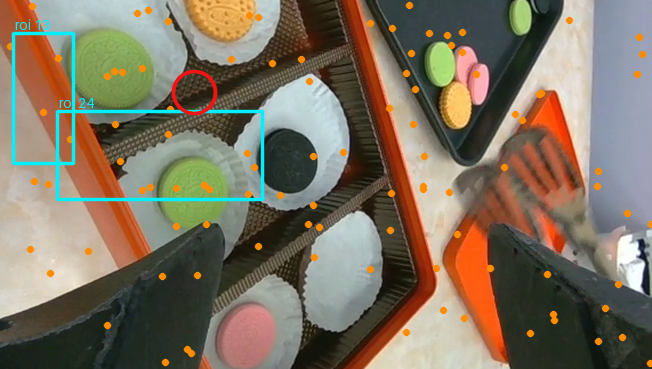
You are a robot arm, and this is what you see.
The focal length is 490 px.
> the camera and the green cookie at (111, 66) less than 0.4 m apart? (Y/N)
Y
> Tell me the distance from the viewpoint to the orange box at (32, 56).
0.220 m
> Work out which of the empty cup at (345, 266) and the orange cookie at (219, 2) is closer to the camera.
the orange cookie
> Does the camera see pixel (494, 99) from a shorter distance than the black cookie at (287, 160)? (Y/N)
N
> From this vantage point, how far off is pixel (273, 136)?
0.348 m
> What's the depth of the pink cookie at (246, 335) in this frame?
0.343 m
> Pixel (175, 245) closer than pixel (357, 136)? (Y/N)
Y
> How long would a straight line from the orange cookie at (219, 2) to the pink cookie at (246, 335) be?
0.220 m
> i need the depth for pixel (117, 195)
0.238 m
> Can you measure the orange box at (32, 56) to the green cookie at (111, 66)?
0.055 m
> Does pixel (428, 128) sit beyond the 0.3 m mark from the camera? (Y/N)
Y
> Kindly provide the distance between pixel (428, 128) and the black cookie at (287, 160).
0.192 m
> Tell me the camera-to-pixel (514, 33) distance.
0.599 m
